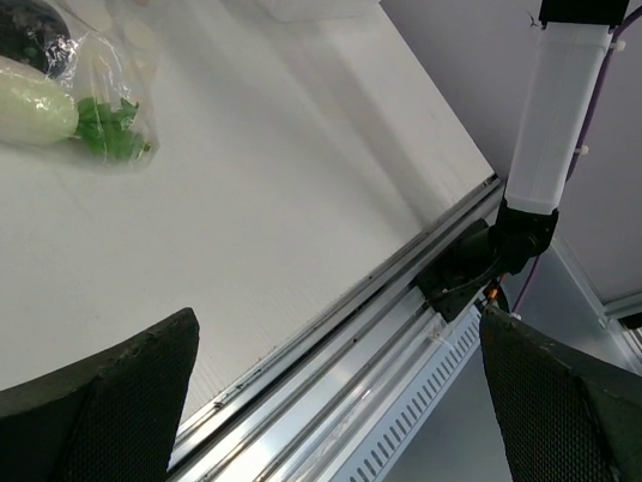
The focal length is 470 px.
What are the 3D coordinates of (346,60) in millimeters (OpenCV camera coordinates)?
(37, -255, 672)

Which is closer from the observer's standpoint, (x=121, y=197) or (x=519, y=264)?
(x=121, y=197)

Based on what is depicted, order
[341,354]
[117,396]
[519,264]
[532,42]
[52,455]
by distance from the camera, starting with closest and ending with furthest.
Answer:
[52,455]
[117,396]
[341,354]
[519,264]
[532,42]

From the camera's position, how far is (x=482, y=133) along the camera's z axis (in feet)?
2.760

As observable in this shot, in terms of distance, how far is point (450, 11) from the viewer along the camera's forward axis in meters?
0.791

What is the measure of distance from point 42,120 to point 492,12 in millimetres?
683

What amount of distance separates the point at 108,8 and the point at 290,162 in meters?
0.228

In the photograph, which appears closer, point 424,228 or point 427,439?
point 427,439

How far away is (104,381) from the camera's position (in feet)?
0.302

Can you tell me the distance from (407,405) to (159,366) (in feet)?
1.313

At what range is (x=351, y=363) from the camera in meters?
0.455

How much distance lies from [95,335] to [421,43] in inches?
29.06

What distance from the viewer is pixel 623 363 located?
2.529 ft

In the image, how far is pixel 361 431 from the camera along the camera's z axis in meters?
0.428

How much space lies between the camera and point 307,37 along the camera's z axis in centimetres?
64.1

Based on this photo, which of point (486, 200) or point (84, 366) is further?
point (486, 200)

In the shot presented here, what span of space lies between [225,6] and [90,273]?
1.238ft

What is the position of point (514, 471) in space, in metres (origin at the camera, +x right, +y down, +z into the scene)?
(0.051, 0.061, 0.117)

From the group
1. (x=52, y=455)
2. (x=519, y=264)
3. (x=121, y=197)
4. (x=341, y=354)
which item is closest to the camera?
(x=52, y=455)

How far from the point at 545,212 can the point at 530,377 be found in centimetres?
43.6

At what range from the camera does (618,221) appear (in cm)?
75.1

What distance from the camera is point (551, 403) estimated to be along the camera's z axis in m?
0.096

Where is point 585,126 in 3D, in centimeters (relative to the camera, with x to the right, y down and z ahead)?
(25.9, -11.2, 44.9)
